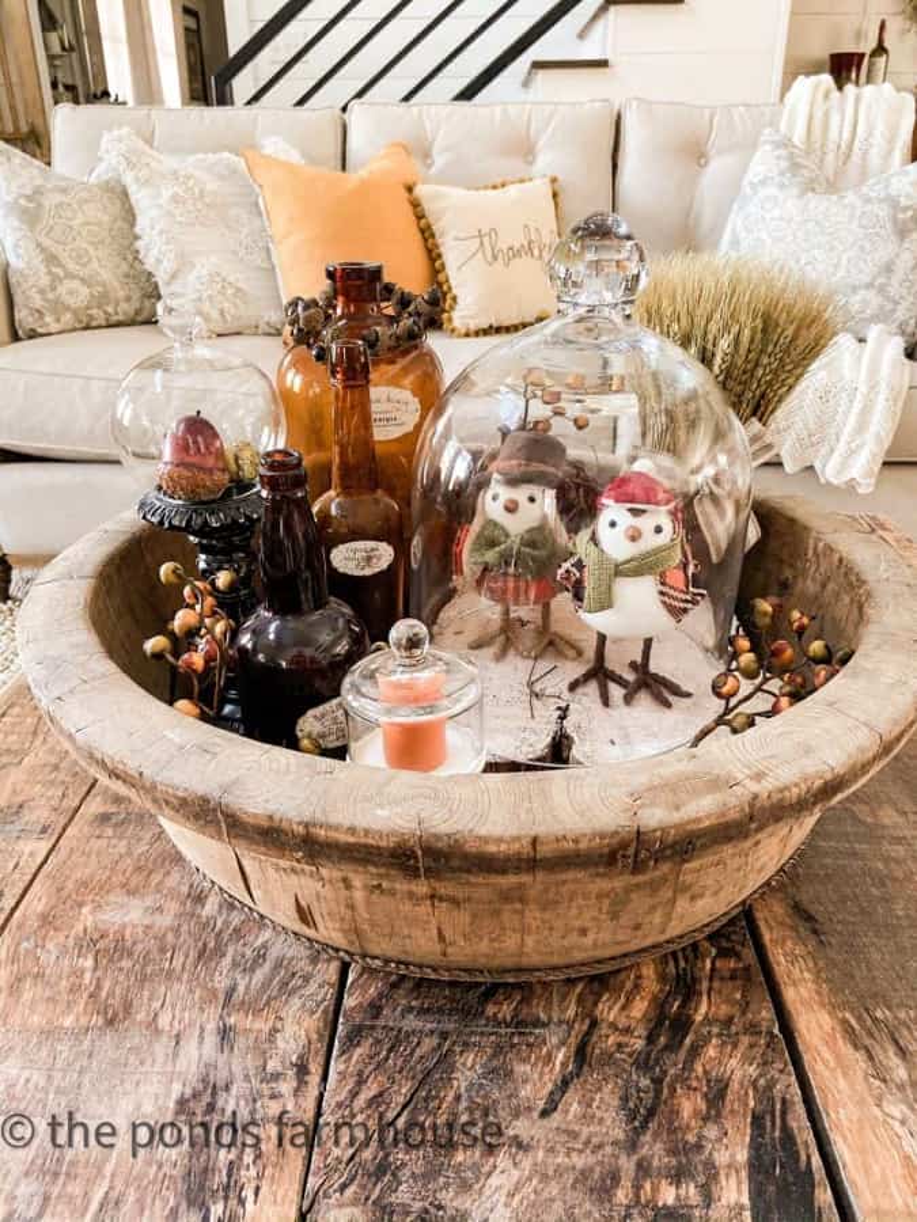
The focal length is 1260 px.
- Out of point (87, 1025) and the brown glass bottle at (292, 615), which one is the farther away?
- Of point (87, 1025) and the brown glass bottle at (292, 615), the more distant from the viewpoint is the brown glass bottle at (292, 615).
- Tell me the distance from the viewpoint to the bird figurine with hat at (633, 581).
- From the viewpoint of this photo, the bird figurine with hat at (633, 581) is 88.7 cm away.
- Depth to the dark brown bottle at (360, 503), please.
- The picture puts the dark brown bottle at (360, 503) at a depth of 95.7 cm.
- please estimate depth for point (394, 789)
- Seen from the camera, point (394, 789) lies at a depth of 66.2 cm.
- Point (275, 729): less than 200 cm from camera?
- yes
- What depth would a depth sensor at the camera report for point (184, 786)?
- The depth of point (184, 786) is 67.6 cm.
